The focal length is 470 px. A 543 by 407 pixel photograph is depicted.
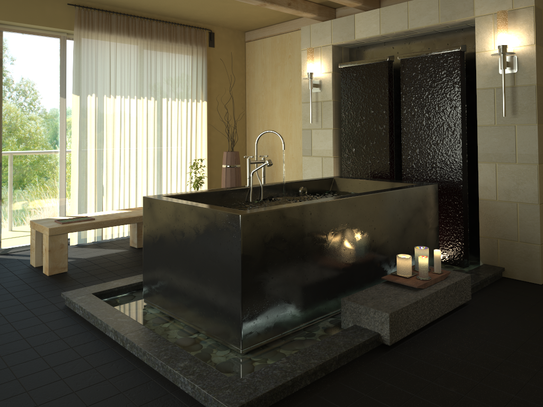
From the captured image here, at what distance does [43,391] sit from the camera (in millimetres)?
2243

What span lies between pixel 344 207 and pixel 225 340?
3.69ft

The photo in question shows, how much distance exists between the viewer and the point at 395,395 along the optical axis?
7.22 ft

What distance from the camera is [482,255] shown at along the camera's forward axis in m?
3.97

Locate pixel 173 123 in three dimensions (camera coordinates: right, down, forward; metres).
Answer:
(-1.19, -0.88, 5.70)

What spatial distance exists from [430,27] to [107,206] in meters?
3.77

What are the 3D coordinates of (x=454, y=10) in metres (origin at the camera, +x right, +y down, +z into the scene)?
(1.52, -1.55, 3.92)

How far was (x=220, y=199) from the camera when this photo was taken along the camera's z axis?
3584mm

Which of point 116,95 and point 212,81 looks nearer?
point 116,95

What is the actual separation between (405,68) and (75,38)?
3313 mm

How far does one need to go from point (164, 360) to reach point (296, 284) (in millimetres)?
869

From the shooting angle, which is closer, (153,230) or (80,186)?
(153,230)

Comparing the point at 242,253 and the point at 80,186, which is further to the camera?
the point at 80,186

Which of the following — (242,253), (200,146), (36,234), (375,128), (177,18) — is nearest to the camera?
(242,253)

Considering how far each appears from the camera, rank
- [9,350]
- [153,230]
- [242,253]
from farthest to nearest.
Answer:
[153,230] → [9,350] → [242,253]

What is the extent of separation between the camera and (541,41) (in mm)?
3591

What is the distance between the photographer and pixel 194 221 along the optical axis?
279cm

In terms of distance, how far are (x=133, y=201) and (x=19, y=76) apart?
1.74m

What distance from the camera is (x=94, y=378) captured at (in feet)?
7.76

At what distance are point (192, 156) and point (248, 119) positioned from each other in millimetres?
1042

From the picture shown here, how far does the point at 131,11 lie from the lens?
5.25m

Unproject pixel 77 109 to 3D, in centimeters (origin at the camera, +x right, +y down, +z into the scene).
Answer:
(-203, -91, 490)

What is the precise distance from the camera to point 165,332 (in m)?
2.86
